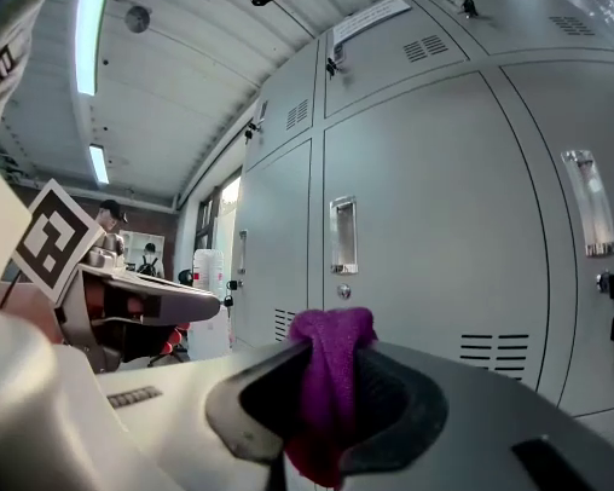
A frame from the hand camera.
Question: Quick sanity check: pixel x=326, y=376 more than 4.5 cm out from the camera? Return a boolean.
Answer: True

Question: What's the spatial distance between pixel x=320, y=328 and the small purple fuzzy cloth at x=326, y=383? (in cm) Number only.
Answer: 2.9

